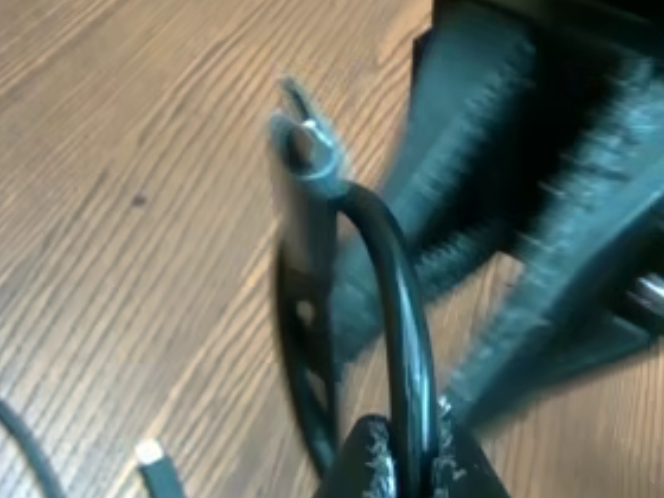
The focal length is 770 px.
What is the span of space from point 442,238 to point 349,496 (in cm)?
9.7

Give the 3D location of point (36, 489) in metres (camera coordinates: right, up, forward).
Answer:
(-0.153, -0.125, 0.436)

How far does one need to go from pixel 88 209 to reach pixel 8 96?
10.8 centimetres

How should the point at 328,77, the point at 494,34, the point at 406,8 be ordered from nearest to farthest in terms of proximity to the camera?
the point at 494,34 → the point at 328,77 → the point at 406,8

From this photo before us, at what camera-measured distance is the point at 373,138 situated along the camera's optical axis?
2.138ft

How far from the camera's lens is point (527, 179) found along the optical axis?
0.183 meters

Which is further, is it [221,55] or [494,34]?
[221,55]

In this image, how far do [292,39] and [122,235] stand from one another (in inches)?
10.15

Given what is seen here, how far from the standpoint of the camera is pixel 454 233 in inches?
6.70

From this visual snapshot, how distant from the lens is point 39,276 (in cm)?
50.0

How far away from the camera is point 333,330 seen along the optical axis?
0.137 m

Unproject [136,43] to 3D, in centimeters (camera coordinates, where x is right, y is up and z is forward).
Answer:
(-15.4, 16.4, 62.5)

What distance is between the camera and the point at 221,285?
0.532 metres

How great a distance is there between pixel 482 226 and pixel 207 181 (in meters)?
0.417

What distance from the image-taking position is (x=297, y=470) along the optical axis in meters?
0.482

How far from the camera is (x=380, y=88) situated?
0.687 metres

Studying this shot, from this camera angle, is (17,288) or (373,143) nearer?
(17,288)

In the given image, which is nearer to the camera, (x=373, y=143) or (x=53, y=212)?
(x=53, y=212)

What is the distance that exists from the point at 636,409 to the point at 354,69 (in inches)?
14.68

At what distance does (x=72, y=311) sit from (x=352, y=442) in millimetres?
438

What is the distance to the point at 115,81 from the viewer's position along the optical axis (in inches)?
23.59

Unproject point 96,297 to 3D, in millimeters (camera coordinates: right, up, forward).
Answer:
(-144, -29, 503)

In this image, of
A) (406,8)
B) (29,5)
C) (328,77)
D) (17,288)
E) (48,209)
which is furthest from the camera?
(406,8)
